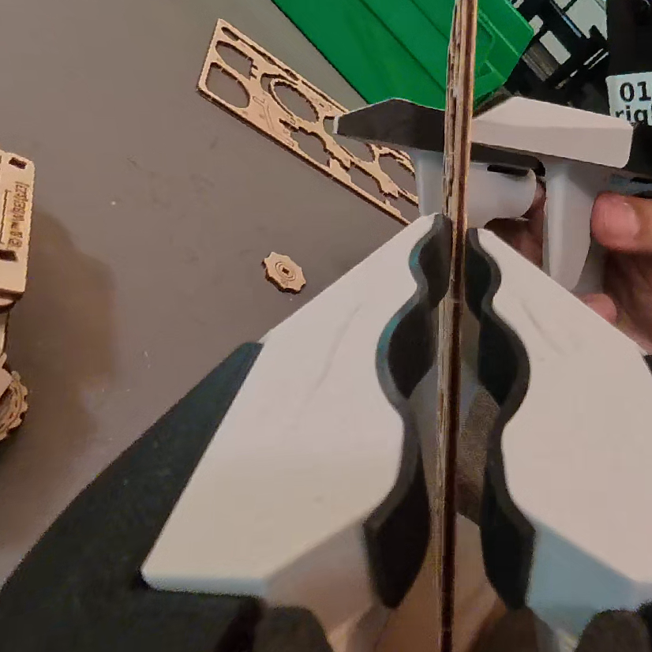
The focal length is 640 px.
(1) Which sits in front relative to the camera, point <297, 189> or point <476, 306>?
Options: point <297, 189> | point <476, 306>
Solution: point <476, 306>
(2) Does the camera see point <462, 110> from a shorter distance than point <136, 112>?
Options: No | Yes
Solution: Yes
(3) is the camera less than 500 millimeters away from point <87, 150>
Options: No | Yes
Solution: Yes
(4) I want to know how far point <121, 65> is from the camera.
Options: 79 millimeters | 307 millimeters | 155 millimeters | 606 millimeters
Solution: 307 millimeters
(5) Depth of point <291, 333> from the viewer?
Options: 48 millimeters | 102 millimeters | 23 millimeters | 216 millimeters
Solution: 102 millimeters
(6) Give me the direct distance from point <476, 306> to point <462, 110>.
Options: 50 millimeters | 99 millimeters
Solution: 50 millimeters
